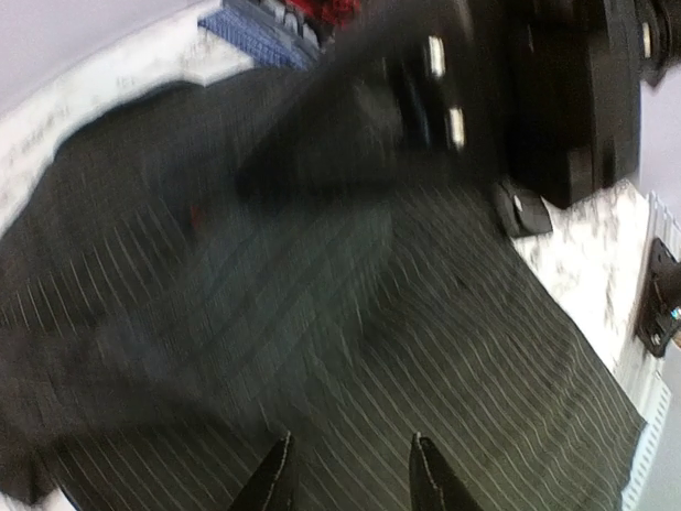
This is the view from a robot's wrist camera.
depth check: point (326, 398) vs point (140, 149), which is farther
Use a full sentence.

Of point (326, 398) and point (140, 149), the more remote from the camera is point (140, 149).

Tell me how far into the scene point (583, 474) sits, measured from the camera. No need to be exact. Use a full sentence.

The camera depth at point (583, 474) is 257 millimeters.

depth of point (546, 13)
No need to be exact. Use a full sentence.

The distance from the camera to point (546, 13) is 64 millimeters.

